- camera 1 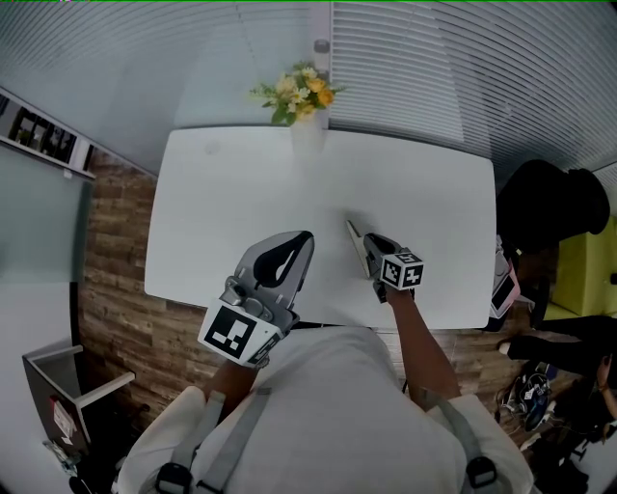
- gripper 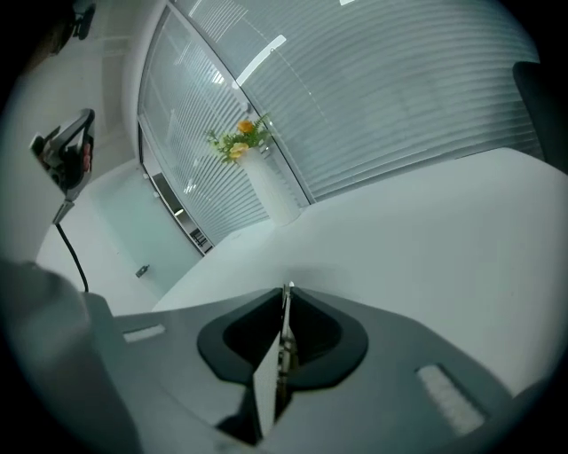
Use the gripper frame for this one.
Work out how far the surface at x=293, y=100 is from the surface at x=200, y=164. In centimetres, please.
60.6 centimetres.

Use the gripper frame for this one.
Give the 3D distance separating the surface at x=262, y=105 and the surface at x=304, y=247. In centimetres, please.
44.1 centimetres.

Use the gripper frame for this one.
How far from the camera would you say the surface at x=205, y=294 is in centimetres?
31.0 centimetres.

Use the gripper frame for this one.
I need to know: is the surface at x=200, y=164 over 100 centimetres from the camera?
No.

